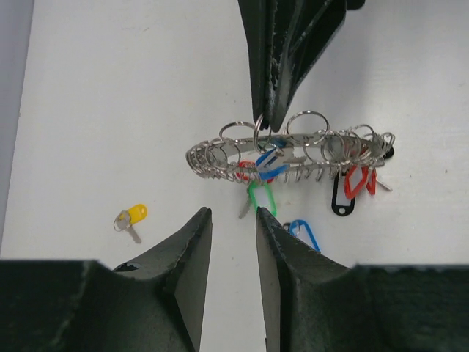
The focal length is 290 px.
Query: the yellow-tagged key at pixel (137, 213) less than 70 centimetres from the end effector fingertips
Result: Yes
